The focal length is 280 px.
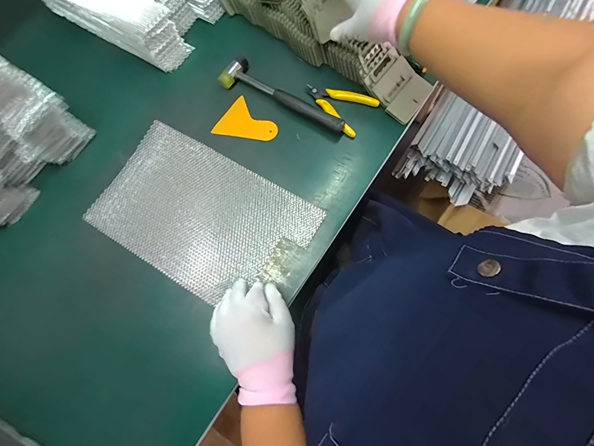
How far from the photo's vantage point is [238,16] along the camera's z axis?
1.744ft

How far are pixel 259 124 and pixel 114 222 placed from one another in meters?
0.285

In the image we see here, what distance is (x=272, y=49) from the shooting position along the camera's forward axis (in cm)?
51.1

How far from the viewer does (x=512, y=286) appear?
0.600 feet

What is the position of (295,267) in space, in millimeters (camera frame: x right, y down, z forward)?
(-2, 65, 406)

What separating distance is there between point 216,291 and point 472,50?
1.409 ft

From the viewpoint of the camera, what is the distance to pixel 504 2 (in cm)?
72.6

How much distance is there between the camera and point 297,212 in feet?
1.380

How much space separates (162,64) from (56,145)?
0.737ft

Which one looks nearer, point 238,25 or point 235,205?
point 235,205

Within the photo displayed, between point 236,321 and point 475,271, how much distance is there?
247 mm

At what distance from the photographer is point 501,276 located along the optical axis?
0.193 m

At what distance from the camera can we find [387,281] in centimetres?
35.9

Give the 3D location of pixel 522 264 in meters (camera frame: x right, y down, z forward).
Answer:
(0.153, 0.028, 0.187)

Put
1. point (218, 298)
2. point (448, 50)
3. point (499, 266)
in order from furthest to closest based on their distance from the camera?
point (218, 298) > point (448, 50) > point (499, 266)

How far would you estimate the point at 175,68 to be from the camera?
1.700ft

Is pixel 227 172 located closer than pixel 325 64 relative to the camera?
Yes

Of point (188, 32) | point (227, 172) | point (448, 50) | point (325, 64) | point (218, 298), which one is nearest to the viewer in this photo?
point (448, 50)

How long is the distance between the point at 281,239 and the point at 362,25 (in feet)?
1.065

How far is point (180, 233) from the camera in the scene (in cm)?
42.9

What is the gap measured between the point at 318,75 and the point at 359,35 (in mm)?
105

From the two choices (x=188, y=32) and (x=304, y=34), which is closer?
(x=304, y=34)

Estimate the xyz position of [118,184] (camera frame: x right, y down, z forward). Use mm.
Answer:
(-300, -65, 464)
